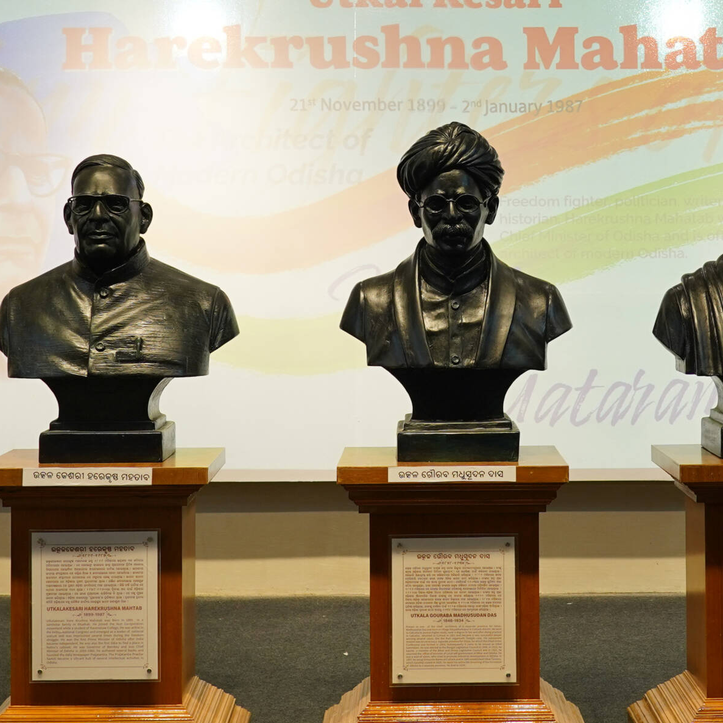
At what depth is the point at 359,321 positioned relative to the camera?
345 cm

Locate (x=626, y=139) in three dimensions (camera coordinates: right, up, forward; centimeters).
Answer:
(107, 90, 514)

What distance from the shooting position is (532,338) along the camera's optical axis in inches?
134

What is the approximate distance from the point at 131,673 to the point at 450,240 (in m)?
1.39

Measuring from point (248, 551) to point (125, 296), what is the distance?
2.12 metres

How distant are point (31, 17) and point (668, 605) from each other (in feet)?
11.2

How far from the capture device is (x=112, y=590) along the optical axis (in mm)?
3443

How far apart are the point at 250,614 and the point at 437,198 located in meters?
2.31

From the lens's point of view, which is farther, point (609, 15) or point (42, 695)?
point (609, 15)

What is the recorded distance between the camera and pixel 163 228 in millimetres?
5233

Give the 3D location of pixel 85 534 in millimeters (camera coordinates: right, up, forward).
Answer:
(-707, -439, 3428)

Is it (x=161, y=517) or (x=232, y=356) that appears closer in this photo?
(x=161, y=517)

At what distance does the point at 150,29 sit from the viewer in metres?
5.14

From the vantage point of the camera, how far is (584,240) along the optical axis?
204 inches

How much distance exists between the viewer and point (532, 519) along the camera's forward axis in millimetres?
3374

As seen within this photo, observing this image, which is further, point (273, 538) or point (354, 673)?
point (273, 538)

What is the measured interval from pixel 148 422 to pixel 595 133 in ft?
8.15

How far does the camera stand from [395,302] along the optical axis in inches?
135

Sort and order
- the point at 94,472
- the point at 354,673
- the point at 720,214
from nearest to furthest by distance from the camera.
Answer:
the point at 94,472, the point at 354,673, the point at 720,214

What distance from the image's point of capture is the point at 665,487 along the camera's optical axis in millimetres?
5314

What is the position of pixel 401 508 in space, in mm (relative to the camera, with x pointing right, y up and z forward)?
(103, -372, 3360)

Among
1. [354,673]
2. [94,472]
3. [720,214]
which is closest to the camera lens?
[94,472]

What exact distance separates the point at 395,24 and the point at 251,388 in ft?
5.17
